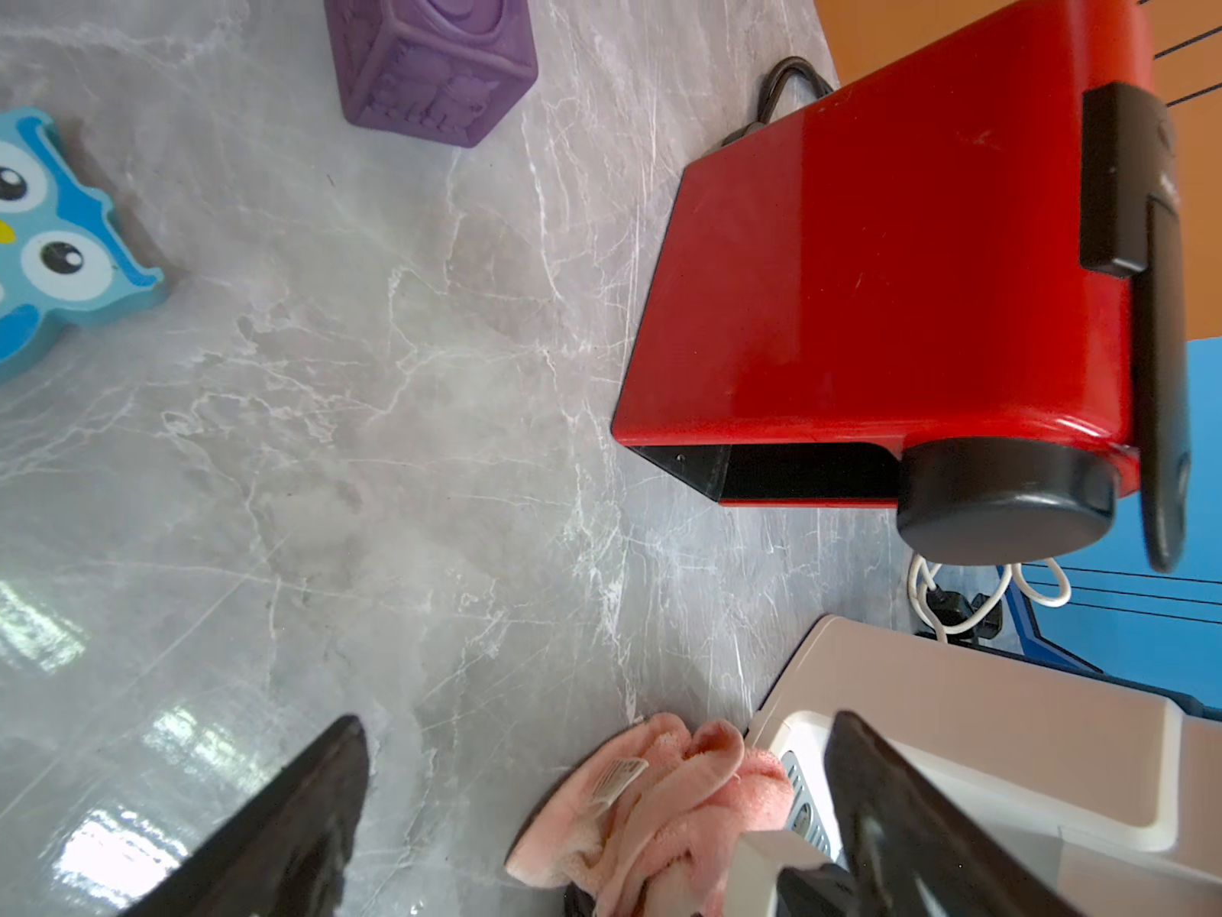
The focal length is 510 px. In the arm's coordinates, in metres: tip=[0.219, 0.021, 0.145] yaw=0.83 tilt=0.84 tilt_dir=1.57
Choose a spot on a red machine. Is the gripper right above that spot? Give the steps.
Red machine: pixel (876, 279)
Where the gripper would land: (378, 607)
Offset right in the image ~ 0.144 m
Offset up in the image ~ 0.118 m
Image right, in the arm's axes = (cos(yaw), sin(yaw)) = (cos(0.83), sin(0.83)) = (0.675, 0.738)
Image up, in the arm's axes = (-sin(yaw), cos(yaw)) = (-0.738, 0.675)
Move = offset right * image right + offset up * image up = 0.144 * (0.675, 0.738) + 0.118 * (-0.738, 0.675) = (0.010, 0.186) m
New position = tip + move = (0.219, 0.021) + (0.010, 0.186) = (0.229, 0.207) m
Distance to move = sqrt(0.010**2 + 0.186**2) = 0.186 m
Lined up (within 0.02 m)? 0.186 >= 0.02, so no
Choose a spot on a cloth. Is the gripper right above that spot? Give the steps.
Cloth: pixel (646, 811)
Where the gripper would land: (378, 607)
Offset right in the image ~ 0.113 m
Offset up in the image ~ -0.098 m
Image right, in the arm's axes = (cos(yaw), sin(yaw)) = (cos(0.83), sin(0.83)) = (0.675, 0.738)
Image up, in the arm's axes = (-sin(yaw), cos(yaw)) = (-0.738, 0.675)
Move = offset right * image right + offset up * image up = 0.113 * (0.675, 0.738) + (-0.098) * (-0.738, 0.675) = (0.149, 0.017) m
New position = tip + move = (0.219, 0.021) + (0.149, 0.017) = (0.368, 0.038) m
Distance to move = sqrt(0.149**2 + 0.017**2) = 0.150 m
Lined up (within 0.02 m)? 0.150 >= 0.02, so no
